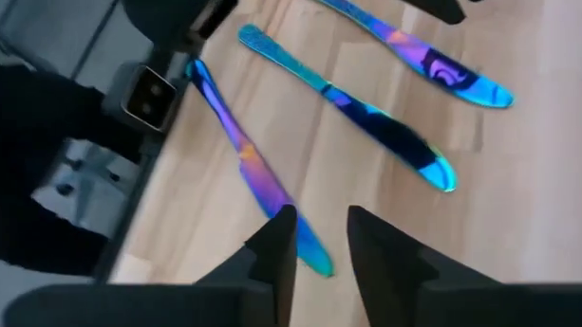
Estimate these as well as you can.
In this photo, does pixel (560, 183) lie less than 3.2 inches from the point the shot was taken from? Write 1 for yes and 0 for no.
0

What's the distance from my viewpoint to pixel (301, 212)? No need to be exact.
8 inches

What's the distance from my viewpoint to pixel (387, 14)? No need to be exact.
10 inches

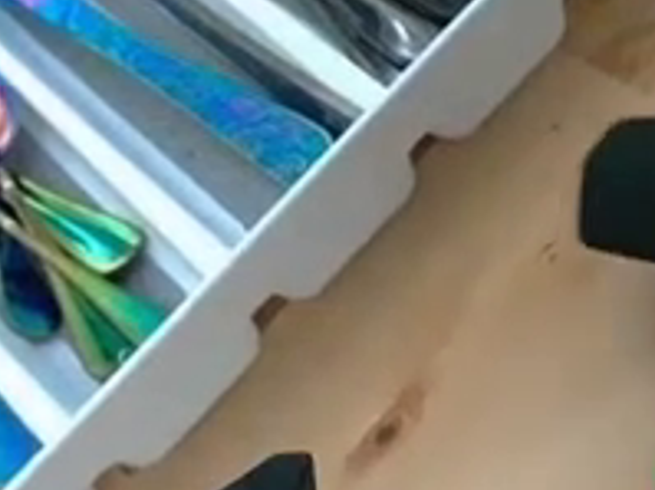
In this photo, does pixel (501, 435) lie less than 5 inches from the point the shot was taken from? Write 1 for yes and 0 for no.
0

What's the distance from my viewpoint to pixel (31, 399)? No need to be exact.
11 inches

What's the distance from my viewpoint to pixel (469, 297)? No need to be exact.
11 inches

